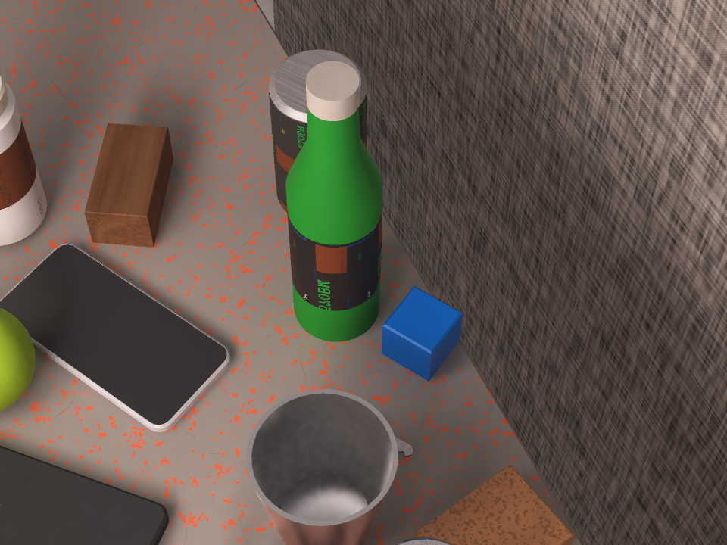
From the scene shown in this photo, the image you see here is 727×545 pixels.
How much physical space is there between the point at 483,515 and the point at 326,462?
0.347 ft

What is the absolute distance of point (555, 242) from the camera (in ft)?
4.529

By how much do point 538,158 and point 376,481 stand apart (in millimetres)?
599

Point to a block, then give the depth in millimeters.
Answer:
(129,185), 948 millimeters

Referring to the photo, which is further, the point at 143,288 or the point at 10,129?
the point at 143,288

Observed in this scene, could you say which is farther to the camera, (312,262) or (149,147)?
(149,147)

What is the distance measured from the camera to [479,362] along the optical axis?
176.0cm

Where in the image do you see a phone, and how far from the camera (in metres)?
(116,337), 0.911 metres

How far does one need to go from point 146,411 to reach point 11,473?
0.093 metres

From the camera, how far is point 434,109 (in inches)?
61.91

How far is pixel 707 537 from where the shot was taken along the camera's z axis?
4.249 ft

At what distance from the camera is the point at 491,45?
4.432 ft

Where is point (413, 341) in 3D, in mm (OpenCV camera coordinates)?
(32, 45, 876)

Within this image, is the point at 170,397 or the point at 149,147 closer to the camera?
the point at 170,397

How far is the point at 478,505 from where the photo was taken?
0.825m

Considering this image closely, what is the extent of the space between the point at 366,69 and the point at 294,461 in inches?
39.15

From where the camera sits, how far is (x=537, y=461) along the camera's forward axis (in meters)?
1.687

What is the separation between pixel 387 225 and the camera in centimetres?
97.6

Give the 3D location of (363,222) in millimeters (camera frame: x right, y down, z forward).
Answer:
(0, -31, 815)
